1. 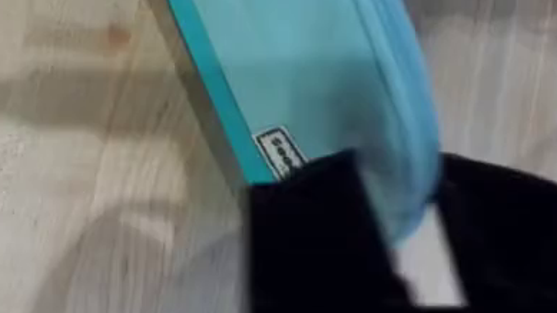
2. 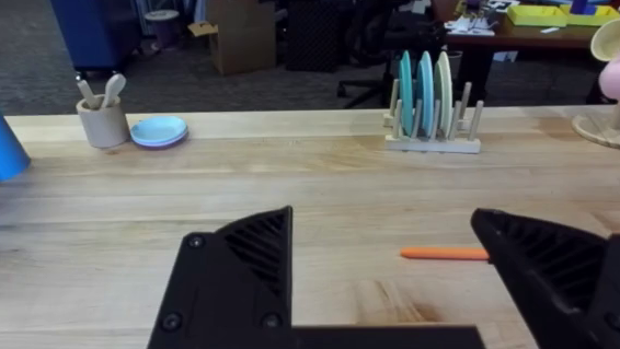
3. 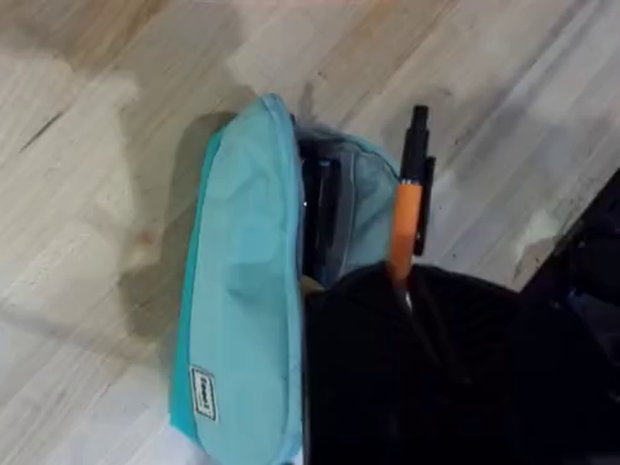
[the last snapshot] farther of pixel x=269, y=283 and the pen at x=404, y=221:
Pixel x=269, y=283
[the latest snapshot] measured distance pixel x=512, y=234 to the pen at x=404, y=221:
27.1 cm
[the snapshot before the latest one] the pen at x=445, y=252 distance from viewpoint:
39.3 cm
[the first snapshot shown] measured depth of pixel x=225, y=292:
26.3 cm
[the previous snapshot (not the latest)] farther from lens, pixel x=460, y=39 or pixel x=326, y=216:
Pixel x=460, y=39
